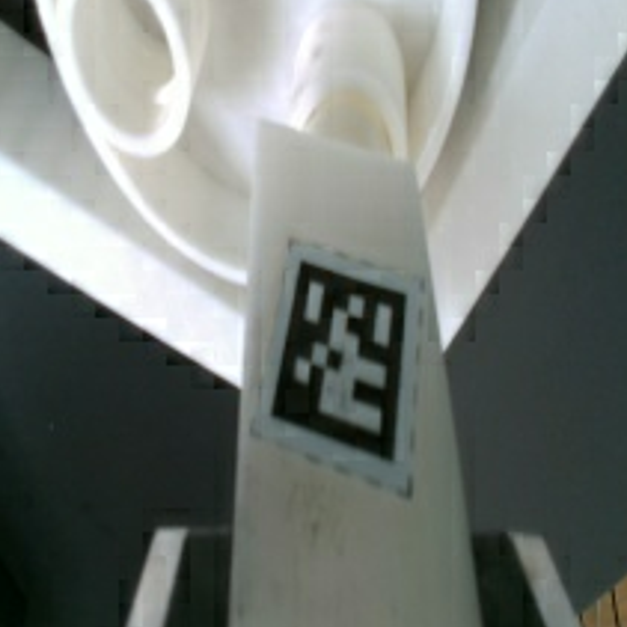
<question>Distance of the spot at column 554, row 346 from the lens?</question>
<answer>Around 7.1 in.</answer>
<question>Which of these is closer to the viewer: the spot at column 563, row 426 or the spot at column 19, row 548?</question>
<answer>The spot at column 563, row 426.</answer>
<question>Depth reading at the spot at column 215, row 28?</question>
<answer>Around 5.1 in.</answer>
